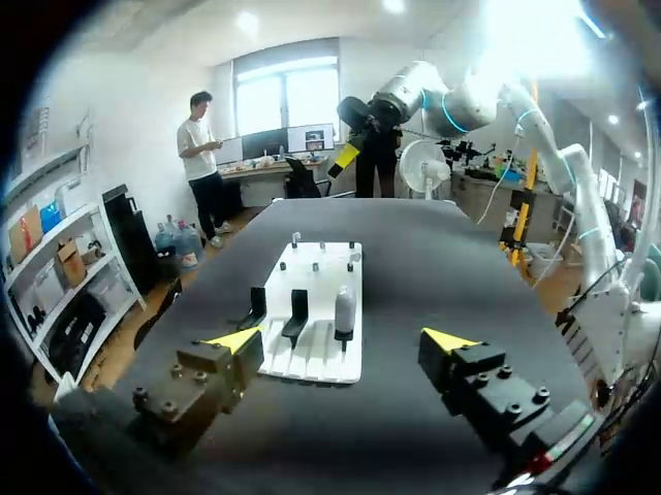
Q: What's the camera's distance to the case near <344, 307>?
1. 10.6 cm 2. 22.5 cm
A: 2. 22.5 cm
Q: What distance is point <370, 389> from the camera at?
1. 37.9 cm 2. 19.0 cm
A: 2. 19.0 cm
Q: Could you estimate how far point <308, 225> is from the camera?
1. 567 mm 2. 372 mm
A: 1. 567 mm
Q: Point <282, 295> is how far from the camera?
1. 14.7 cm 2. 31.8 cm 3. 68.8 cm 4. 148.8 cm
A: 2. 31.8 cm
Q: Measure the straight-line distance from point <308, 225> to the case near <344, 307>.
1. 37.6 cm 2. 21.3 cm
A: 1. 37.6 cm
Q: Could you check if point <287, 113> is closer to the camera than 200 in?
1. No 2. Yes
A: 2. Yes
